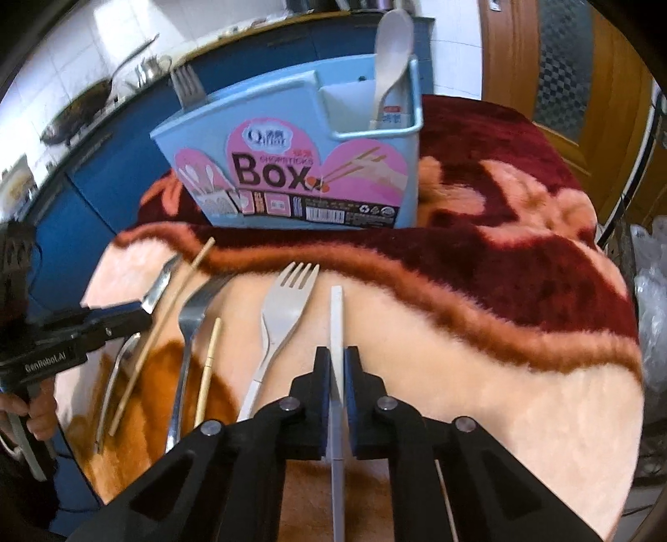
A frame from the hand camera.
The shorter wooden stick at 208,362 is how far from the camera (centimeters)? The camera sees the shorter wooden stick at 208,362 at a depth of 13.3 centimetres.
The plush blanket at 520,375 — depth (centimeters)? The plush blanket at 520,375 is at a depth of 9.8 centimetres.
Tell me how far it is between the shorter wooden stick at 208,362 and the pale plastic fork at 283,316. Use centimeters. distance from the shorter wooden stick at 208,362 to the pale plastic fork at 283,316 is roughly 5.4 centimetres
Distance of the spot at 393,401 relative to the wooden chopstick at 155,327 (centimeters)? The direct distance between the wooden chopstick at 155,327 and the spot at 393,401 works out to 18.1 centimetres.
What's the depth to the pale plastic fork at 283,316 (centimeters)? The camera sees the pale plastic fork at 283,316 at a depth of 13.8 centimetres.
From where this photo was taken, how far away is the spot at 445,410 (centimeters)? From the look of it, the spot at 445,410 is 10.1 centimetres from the camera.
Order the spot at 493,442 and the flat white chopstick at 337,316 by distance to the camera: which is closest? Comparing the spot at 493,442 with the flat white chopstick at 337,316, the nearer to the camera is the spot at 493,442.
